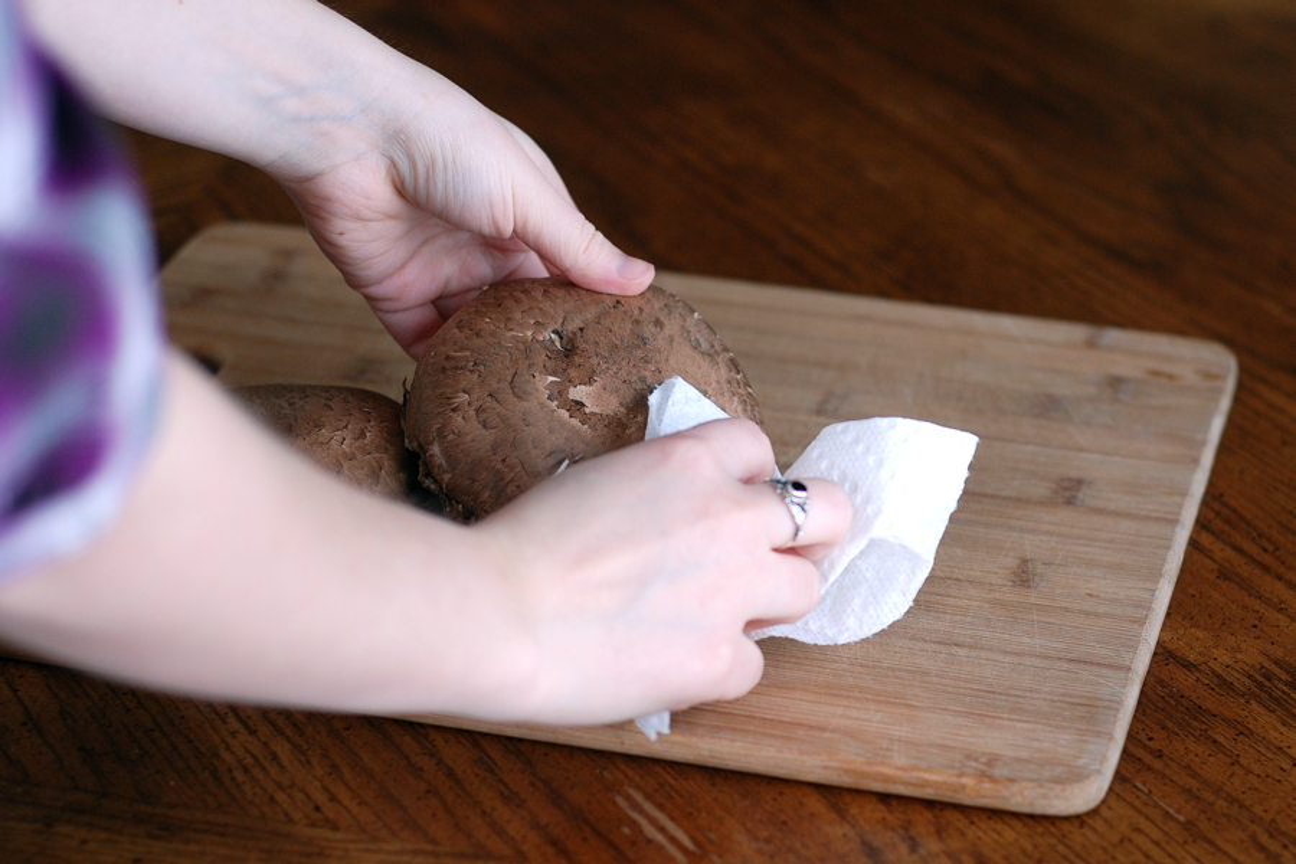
Measured across, the crumpled paper towel at (883,519) comes to twelve centimetres.
In real life, the mushroom cap at (552,383) is about ten centimetres long.
The camera is separated from the crumpled paper towel at (883,519) by fifty-four centimetres.
Between the crumpled paper towel at (883,519) and the mushroom cap at (552,383), the distance is eleven centimetres.
